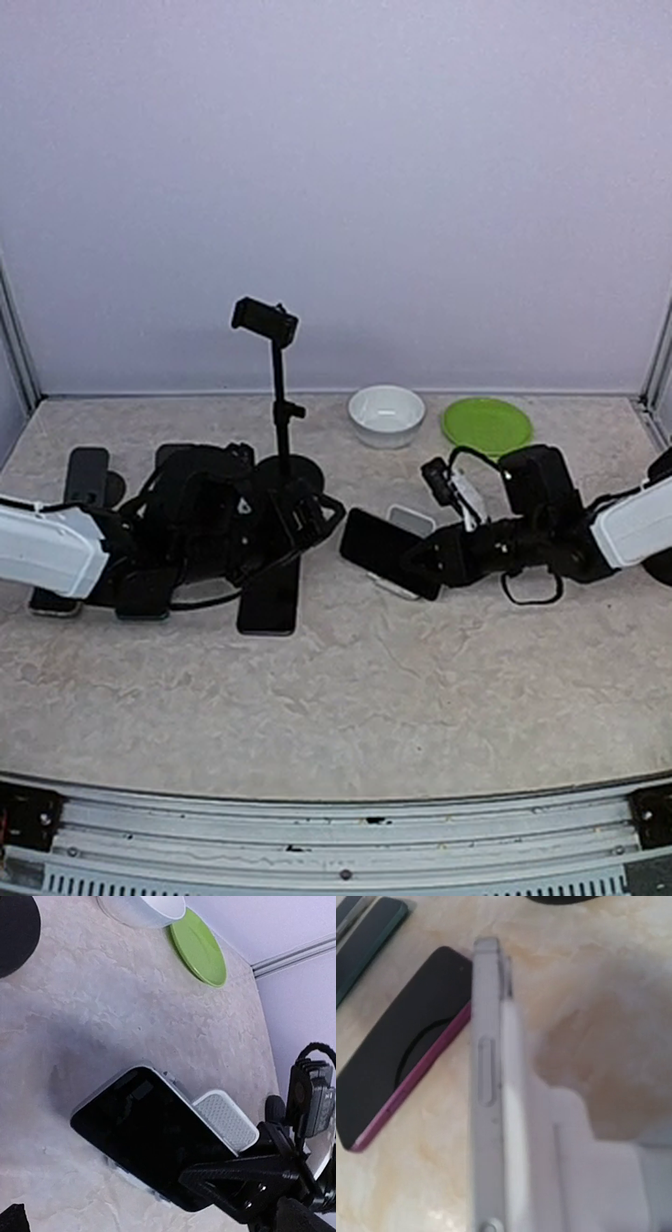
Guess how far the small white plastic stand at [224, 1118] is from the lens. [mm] 197 mm
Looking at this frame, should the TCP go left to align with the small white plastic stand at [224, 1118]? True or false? False
